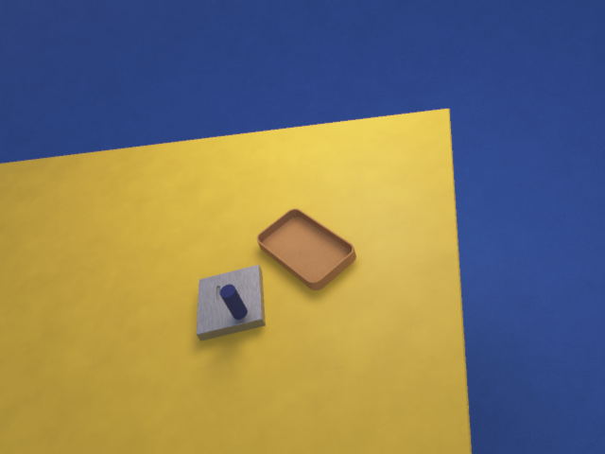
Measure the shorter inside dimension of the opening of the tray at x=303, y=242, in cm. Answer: 8.5 cm
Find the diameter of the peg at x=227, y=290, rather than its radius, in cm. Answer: 2.3 cm
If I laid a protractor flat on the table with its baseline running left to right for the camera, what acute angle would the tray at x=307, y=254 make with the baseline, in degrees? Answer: 50°
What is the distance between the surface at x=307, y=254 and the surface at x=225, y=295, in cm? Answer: 16.3 cm
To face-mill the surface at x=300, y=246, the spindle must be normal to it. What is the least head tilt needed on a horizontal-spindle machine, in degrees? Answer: 90°
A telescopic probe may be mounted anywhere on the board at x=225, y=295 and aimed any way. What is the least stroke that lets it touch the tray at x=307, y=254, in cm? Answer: 2.7 cm
